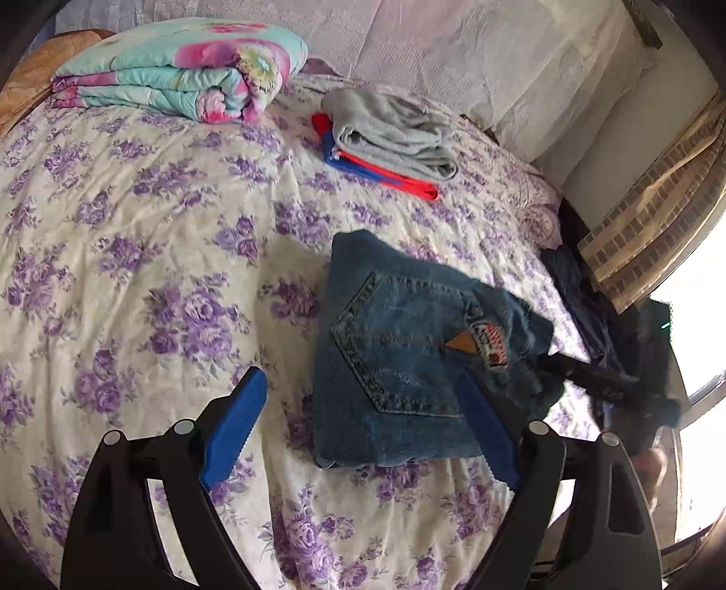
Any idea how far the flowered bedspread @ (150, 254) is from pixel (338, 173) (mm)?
281
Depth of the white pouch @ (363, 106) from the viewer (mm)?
Not in the image
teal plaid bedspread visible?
No
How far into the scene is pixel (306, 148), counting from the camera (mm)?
368
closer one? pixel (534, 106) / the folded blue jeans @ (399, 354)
folded blue jeans @ (399, 354)
